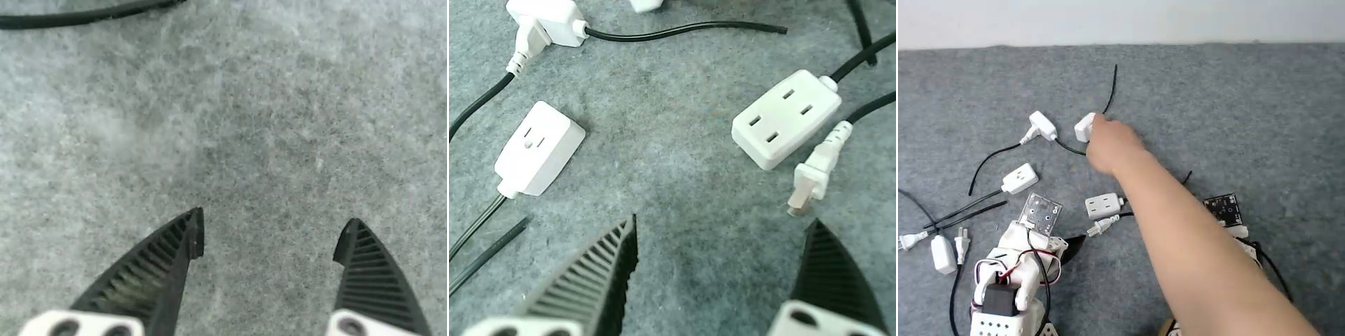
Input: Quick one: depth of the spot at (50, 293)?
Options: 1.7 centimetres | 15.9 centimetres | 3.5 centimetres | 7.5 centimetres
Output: 15.9 centimetres
